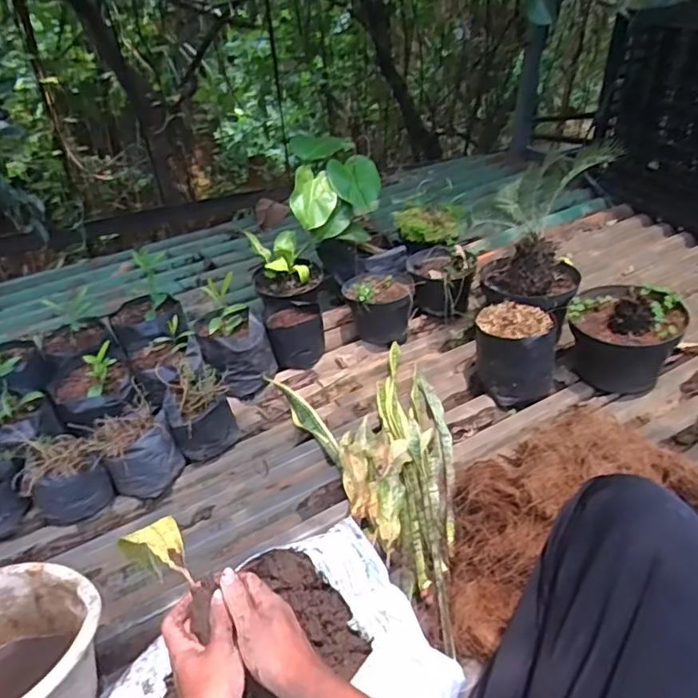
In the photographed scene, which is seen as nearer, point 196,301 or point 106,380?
point 106,380

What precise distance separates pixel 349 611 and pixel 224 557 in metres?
0.282

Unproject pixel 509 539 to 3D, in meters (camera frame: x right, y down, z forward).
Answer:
(0.217, 0.257, 0.772)

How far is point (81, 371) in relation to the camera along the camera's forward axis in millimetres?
1124

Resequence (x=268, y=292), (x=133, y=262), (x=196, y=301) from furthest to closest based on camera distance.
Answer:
1. (x=133, y=262)
2. (x=196, y=301)
3. (x=268, y=292)

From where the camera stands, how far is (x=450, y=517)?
0.927 metres

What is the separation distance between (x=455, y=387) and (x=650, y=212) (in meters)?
1.048

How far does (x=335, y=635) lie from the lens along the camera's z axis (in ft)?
2.397

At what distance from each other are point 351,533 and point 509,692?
42.6 centimetres

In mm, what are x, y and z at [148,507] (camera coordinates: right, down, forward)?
(-361, 285, 1029)

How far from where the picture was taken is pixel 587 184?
1.870 meters

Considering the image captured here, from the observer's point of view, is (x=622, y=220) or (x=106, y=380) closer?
(x=106, y=380)

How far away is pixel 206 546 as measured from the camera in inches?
37.17

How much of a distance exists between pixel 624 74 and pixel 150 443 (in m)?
1.617

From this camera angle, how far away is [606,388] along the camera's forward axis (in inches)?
44.92

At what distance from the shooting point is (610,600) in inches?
16.76

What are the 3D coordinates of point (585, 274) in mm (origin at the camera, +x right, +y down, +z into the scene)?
(612, -193, 1477)

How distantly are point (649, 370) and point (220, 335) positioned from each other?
2.869ft

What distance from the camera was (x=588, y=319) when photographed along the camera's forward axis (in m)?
1.133

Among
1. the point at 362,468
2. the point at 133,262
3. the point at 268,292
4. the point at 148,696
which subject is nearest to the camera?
the point at 148,696

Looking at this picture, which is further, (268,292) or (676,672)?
(268,292)

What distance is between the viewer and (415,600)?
0.804m

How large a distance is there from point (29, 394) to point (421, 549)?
767 millimetres
